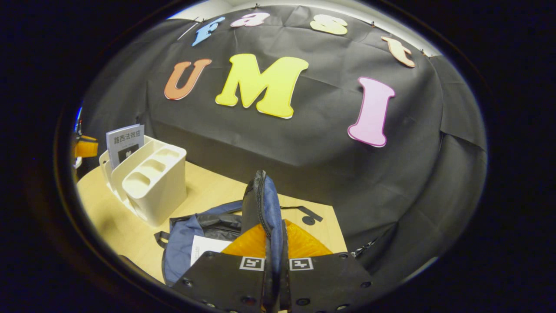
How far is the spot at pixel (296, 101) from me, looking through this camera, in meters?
Its depth is about 0.465 m.

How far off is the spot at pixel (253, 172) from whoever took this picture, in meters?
Depth: 0.585 m.

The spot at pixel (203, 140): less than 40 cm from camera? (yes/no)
no

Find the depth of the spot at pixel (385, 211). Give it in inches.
The depth is 19.5 in.

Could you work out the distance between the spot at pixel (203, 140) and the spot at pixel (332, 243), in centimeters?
About 73.8 cm.

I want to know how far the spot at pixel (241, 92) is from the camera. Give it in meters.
The camera is 0.497 m from the spot at pixel (241, 92).

